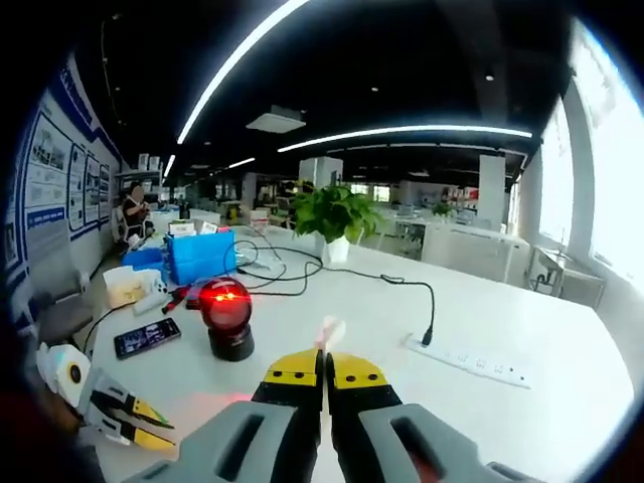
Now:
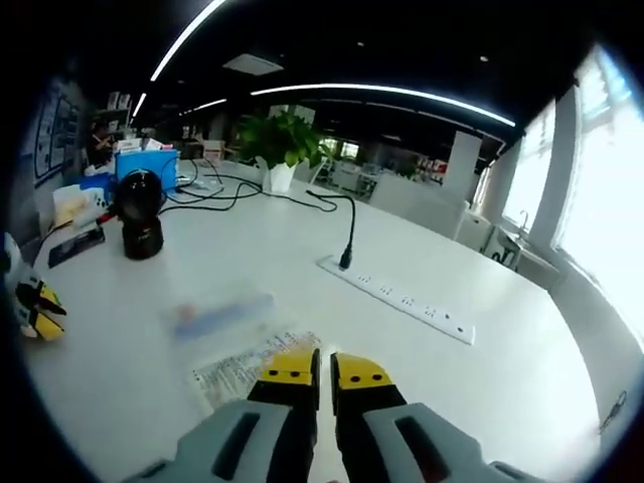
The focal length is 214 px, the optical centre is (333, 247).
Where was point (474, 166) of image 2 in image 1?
[503, 186]
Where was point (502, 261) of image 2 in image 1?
[547, 281]
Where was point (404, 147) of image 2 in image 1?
[432, 181]
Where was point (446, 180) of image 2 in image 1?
[479, 206]
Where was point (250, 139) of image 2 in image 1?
[307, 218]
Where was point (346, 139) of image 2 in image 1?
[376, 183]
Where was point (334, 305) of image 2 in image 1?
[425, 383]
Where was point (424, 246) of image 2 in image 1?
[482, 299]
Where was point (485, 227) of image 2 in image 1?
[526, 251]
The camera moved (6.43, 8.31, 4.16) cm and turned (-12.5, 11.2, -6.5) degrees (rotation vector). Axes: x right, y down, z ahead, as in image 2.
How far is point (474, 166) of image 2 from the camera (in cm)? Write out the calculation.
In image 1: (503, 186)
Lens distortion: too large to triangulate
Depth ~ 401.9 cm
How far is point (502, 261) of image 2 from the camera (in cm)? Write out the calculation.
In image 1: (547, 281)
Lens distortion: too large to triangulate
Depth ~ 172.1 cm
